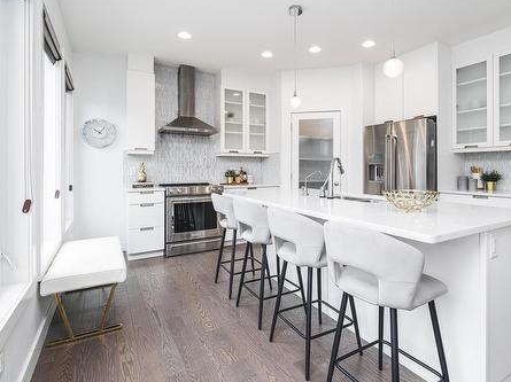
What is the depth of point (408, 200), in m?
1.84
